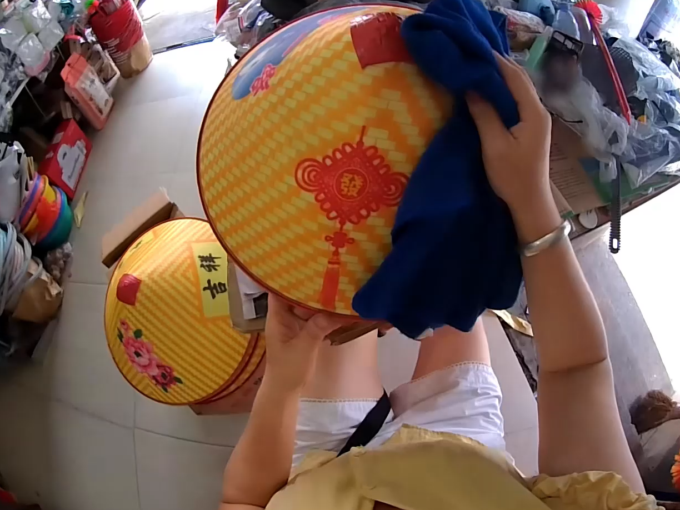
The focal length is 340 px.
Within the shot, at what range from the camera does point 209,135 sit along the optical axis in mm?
352

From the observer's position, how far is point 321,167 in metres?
0.26

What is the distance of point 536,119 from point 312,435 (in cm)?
52.0

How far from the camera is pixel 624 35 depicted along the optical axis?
51.0 centimetres

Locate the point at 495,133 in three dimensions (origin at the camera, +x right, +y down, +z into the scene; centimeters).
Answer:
(11.6, -9.0, 22.5)

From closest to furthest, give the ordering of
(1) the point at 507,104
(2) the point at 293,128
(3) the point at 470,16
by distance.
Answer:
(3) the point at 470,16
(1) the point at 507,104
(2) the point at 293,128

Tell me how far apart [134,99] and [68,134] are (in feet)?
1.68

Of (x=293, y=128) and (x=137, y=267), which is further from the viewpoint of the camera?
(x=137, y=267)

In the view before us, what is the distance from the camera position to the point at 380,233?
28.4 cm

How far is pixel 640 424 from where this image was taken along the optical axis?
1.08 m

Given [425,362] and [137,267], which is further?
[425,362]

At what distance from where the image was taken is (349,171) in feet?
0.85

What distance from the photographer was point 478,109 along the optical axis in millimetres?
229

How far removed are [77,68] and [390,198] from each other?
2.27m

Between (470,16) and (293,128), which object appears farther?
(293,128)

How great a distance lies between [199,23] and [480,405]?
2902 millimetres

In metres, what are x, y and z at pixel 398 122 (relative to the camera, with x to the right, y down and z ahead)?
(0.043, -0.098, 0.237)

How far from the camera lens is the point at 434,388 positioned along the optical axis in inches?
22.32

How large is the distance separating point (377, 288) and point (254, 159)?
15.8 cm

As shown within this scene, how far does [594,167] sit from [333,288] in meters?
0.53

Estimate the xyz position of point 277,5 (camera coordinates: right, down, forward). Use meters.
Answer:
(-0.120, -0.437, 0.479)

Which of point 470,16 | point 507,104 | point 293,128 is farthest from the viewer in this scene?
point 293,128

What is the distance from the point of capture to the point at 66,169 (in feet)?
4.57
